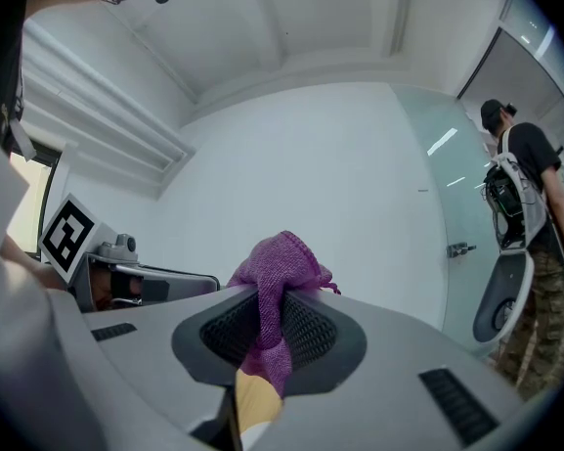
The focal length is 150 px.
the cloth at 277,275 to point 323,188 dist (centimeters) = 89.1
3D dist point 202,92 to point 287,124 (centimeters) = 179.4
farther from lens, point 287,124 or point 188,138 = point 188,138
